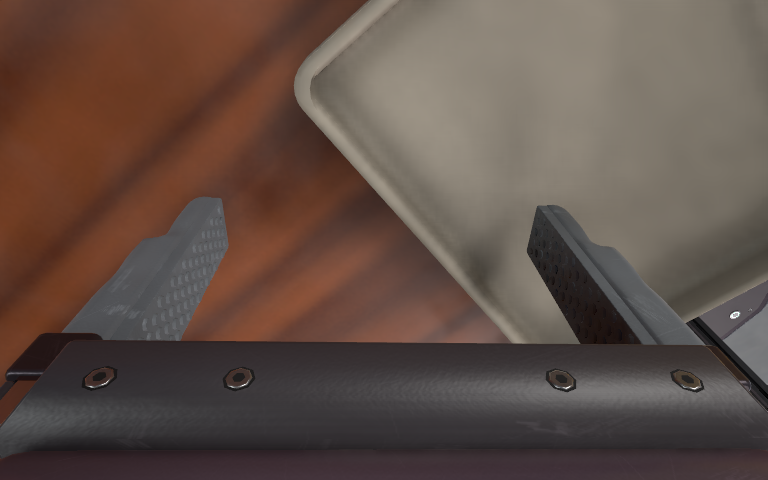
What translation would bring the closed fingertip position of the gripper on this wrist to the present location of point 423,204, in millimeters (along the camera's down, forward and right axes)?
(-8, 10, 16)

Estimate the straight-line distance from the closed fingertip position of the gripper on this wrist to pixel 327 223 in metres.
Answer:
0.029

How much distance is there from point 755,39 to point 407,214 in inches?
5.10

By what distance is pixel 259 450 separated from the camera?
0.197 ft

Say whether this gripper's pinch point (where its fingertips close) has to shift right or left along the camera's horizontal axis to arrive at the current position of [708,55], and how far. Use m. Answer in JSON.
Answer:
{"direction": "right", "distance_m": 0.111}

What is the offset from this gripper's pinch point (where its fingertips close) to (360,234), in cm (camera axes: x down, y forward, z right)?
(0.3, 2.2, -0.9)

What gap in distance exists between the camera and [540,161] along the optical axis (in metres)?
0.168

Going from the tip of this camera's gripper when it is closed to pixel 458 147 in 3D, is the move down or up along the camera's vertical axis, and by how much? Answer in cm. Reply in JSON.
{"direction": "up", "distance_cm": 2.8}

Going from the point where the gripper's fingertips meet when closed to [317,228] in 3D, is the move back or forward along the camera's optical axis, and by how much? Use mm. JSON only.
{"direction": "forward", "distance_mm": 20}

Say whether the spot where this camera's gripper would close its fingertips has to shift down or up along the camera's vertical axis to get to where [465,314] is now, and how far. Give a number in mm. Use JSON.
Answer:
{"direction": "down", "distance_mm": 40}

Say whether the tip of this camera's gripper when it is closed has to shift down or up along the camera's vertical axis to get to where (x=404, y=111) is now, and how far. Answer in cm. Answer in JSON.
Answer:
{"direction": "up", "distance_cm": 3.9}

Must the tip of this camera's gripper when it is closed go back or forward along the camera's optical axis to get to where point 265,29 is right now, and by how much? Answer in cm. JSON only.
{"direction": "back", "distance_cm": 1.8}

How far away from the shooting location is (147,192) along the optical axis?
0.172 metres

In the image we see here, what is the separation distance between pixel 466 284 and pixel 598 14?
4.01 inches

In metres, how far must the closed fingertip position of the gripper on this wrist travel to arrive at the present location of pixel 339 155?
0.031

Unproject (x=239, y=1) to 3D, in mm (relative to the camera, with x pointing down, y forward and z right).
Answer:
(-75, 141, -45)

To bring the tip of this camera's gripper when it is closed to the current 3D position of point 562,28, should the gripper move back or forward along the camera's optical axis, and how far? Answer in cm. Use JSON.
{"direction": "back", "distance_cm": 1.8}

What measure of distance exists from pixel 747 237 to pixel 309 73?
0.626 ft

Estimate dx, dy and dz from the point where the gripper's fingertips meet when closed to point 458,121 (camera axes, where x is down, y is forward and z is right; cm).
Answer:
(-3.7, -0.5, 2.7)

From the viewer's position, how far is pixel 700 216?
0.604 ft
